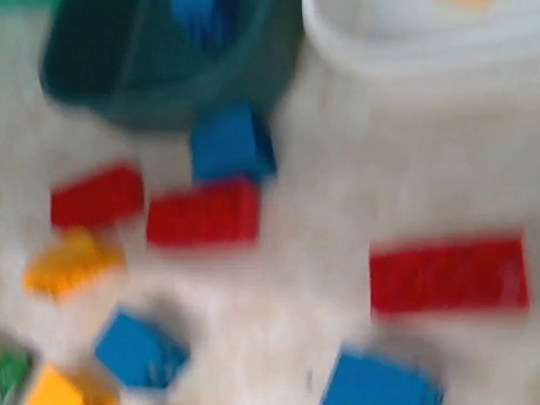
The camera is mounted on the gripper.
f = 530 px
gripper aperture needed for the long red brick at pixel x=448, y=277? Use inches.
Answer:
About 1.2 inches.
